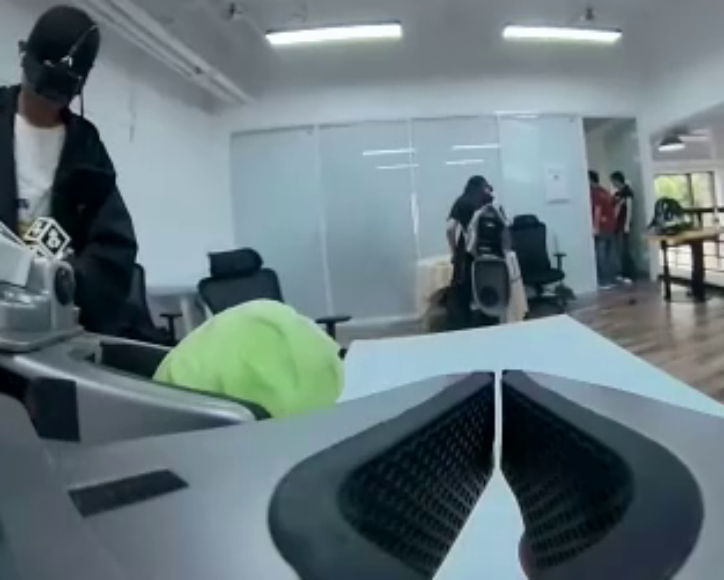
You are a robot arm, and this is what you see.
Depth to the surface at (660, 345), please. 1.954 m
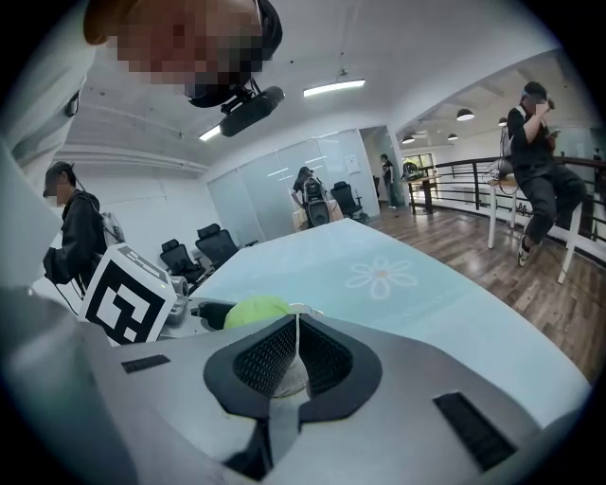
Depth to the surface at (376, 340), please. 0.081 m
